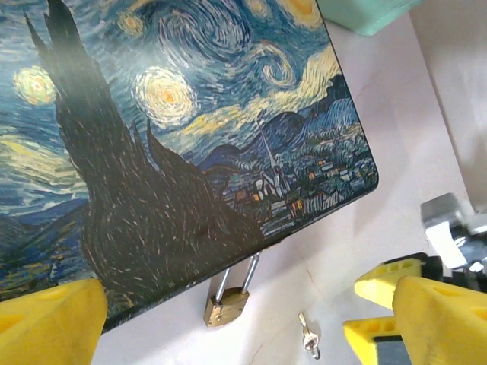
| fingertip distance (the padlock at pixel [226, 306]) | 12.6 cm |
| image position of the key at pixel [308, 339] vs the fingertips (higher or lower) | Lower |
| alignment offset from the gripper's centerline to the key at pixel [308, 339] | Right: 5.7 cm / down: 17.5 cm |
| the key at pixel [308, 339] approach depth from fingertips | 11.4 cm |
